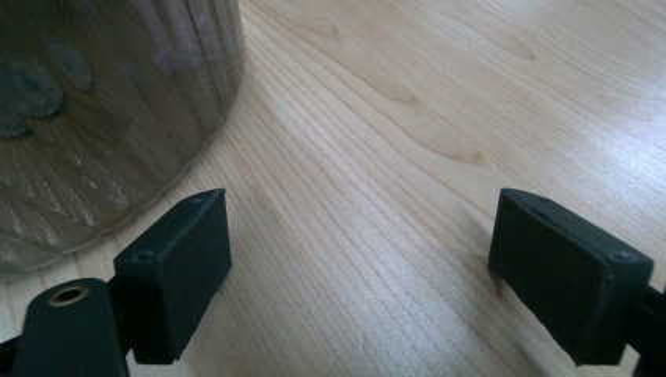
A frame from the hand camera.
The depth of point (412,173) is 5 inches.
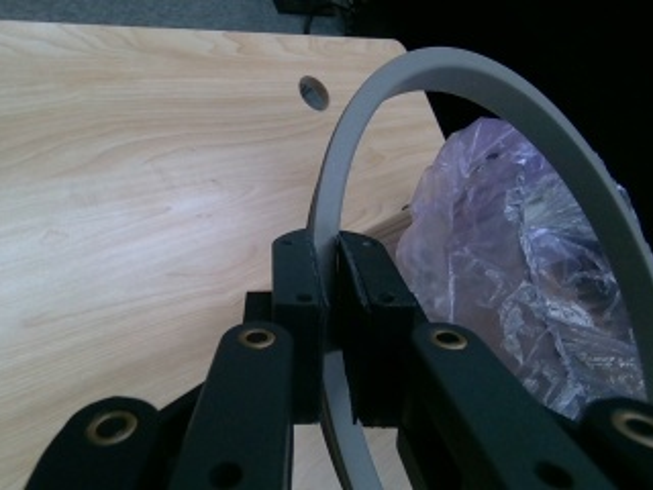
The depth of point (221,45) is 19 inches.
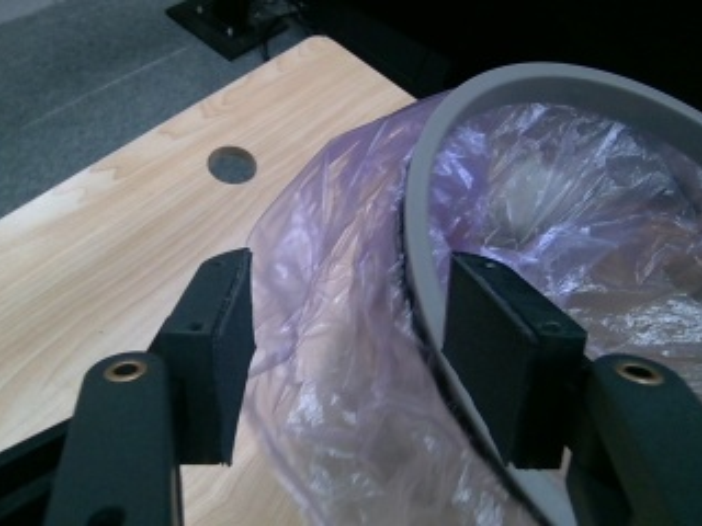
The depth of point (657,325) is 9 inches.
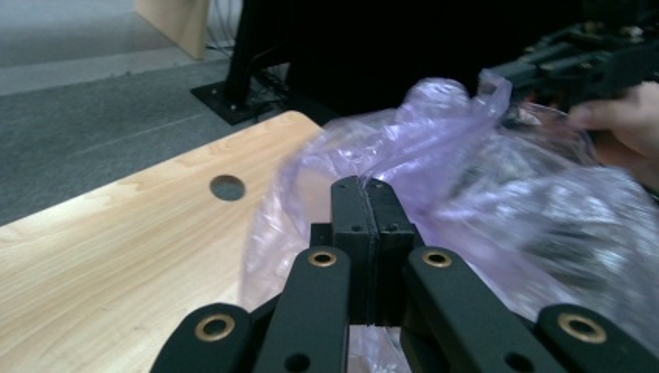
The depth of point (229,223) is 17 inches.
